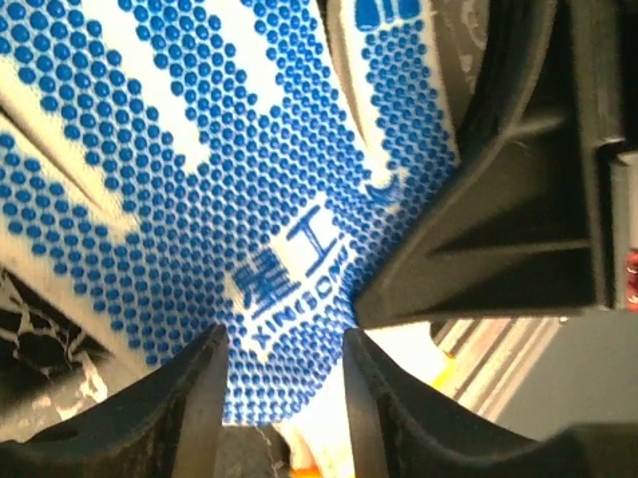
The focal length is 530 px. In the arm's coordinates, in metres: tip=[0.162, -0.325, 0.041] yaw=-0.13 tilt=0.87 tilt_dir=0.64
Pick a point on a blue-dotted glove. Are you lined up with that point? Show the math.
Blue-dotted glove: pixel (179, 177)
Spot straight below the gripper: (248, 320)
Error right in the picture ≈ -0.018 m
Error up in the picture ≈ 0.045 m
Picture right, in the arm's axes = (cos(yaw), sin(yaw)) = (cos(-0.13), sin(-0.13)) = (0.992, -0.130)
Picture up, in the arm's axes = (-sin(yaw), cos(yaw)) = (0.130, 0.992)
Move = error right · picture right + error up · picture up = -0.018 · (0.992, -0.130) + 0.045 · (0.130, 0.992) = (-0.012, 0.047) m
Goal = tip + move = (0.162, -0.325) + (-0.012, 0.047) = (0.150, -0.278) m
Length of the move = √((-0.012)² + 0.047²) = 0.049 m
Lined up (within 0.02 m)? 0.049 ≥ 0.02, so no
